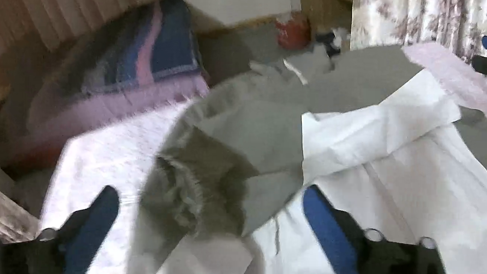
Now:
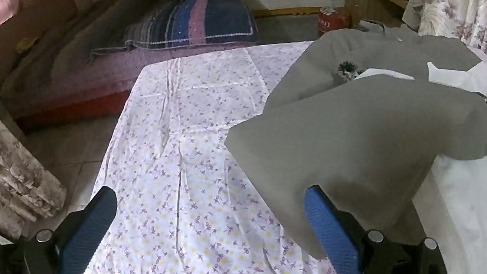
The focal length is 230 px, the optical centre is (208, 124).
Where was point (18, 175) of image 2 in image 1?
[8, 224]
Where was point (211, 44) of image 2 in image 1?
[158, 83]
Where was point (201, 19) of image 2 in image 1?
[148, 59]
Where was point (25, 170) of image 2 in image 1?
[14, 218]
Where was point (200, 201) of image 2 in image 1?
hidden
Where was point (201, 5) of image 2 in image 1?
[150, 41]
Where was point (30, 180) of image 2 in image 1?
[19, 228]
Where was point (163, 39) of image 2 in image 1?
[116, 84]
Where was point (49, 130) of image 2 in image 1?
[34, 175]
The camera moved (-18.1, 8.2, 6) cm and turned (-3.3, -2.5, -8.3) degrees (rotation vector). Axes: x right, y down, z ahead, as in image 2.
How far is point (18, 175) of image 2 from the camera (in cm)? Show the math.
Same point in image 1: (8, 224)
Lens distortion: too large to triangulate
Depth by eye: about 76.1 cm
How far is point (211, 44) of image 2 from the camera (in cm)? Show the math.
Same point in image 1: (158, 83)
Lens distortion: small
With the camera's turn undone = (158, 83) rotated by (3.3, 2.5, 8.3) degrees = (175, 63)
Parallax in x = 175 - 211 = -36 px
Pixels from centre = 175 - 208 = -33 px
Depth = (focal length * move right - pixels from centre * move ahead) / parallax = (230 * (-18.1) - (-33) * 6) / (-36) = (-4163 - (-198)) / (-36) = -3965 / (-36) = 110.1 cm
